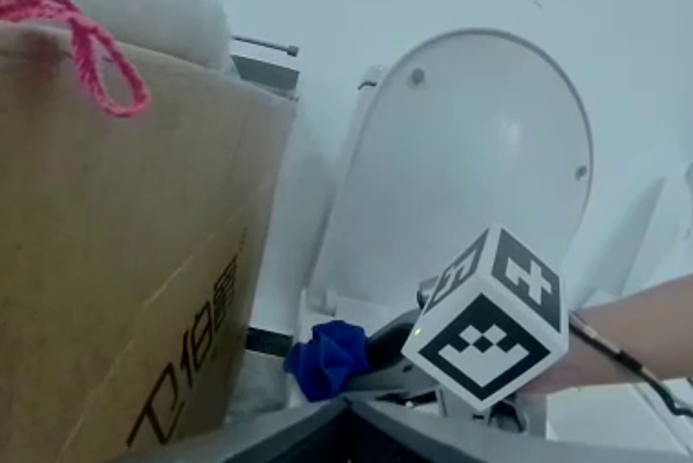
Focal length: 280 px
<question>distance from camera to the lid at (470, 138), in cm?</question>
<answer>29.8</answer>
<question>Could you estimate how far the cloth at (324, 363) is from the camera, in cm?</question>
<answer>23.9</answer>
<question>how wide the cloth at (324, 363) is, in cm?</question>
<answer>5.1</answer>
